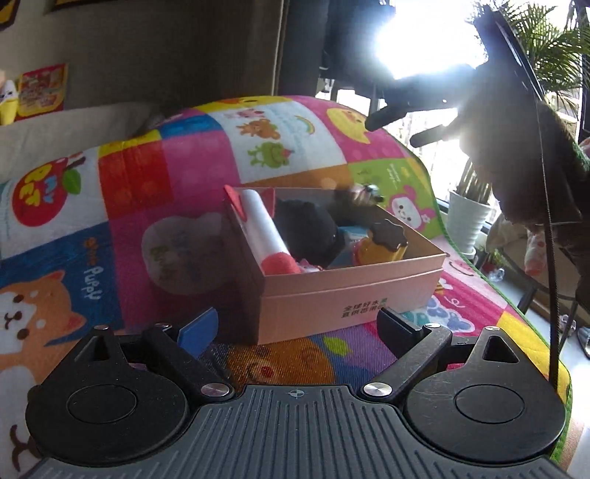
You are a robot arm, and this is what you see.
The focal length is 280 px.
camera to the spot at [297, 122] distance pls
No need to be exact.
~472 mm
Am I right that the spot at [206, 111] is closer to the camera than the spot at [193, 308], or not? Reply YES or NO.
NO
Could you estimate how far the spot at [323, 150] is from the camera? No need to be exact.
~469 mm
How far does the spot at [179, 208] sit from the spot at [323, 150]? No need to be exact.
~264 mm
What's the range from the camera to the spot at [141, 186]? No need to be exact.
~330 mm
